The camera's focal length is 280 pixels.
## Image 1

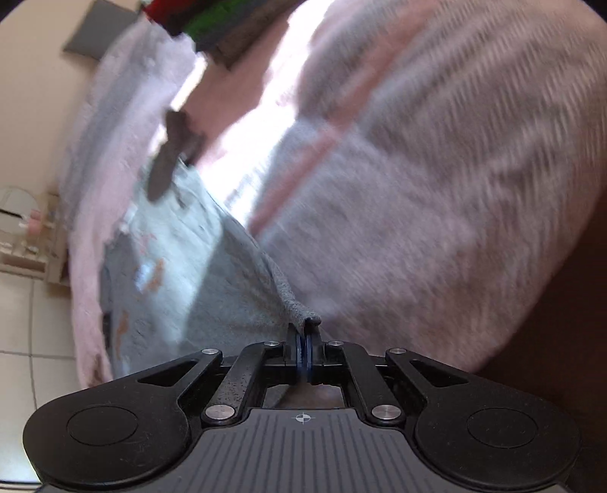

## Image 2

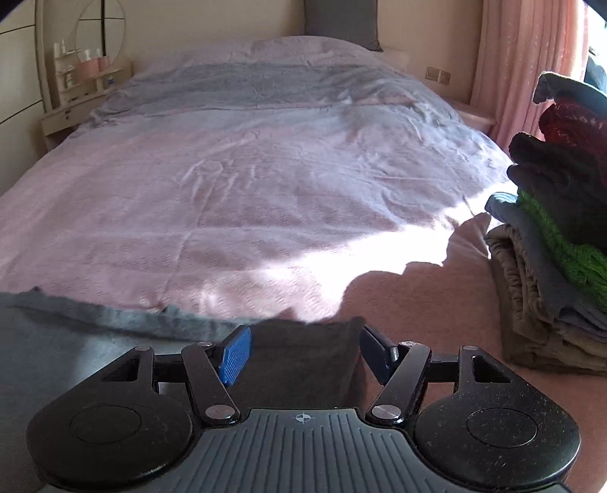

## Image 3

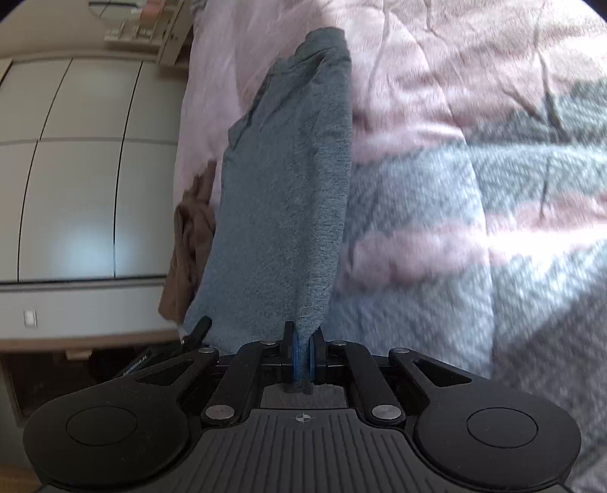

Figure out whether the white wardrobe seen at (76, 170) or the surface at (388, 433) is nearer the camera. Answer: the surface at (388, 433)
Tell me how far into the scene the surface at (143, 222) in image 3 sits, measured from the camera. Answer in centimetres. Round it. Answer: approx. 146 centimetres
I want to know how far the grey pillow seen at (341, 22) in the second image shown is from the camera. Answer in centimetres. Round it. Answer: approx. 103 centimetres
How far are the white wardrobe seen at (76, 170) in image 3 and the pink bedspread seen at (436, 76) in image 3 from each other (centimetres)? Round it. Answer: approx. 185 centimetres
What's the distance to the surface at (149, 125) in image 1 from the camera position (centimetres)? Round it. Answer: approx. 66 centimetres
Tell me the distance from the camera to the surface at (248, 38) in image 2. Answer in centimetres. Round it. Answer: approx. 115 centimetres
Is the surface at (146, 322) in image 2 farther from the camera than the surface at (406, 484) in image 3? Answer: yep
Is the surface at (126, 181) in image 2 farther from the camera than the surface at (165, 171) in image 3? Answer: nope
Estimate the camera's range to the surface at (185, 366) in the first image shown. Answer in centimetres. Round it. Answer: approx. 8 centimetres
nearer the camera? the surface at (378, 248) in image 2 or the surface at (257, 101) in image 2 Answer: the surface at (378, 248) in image 2
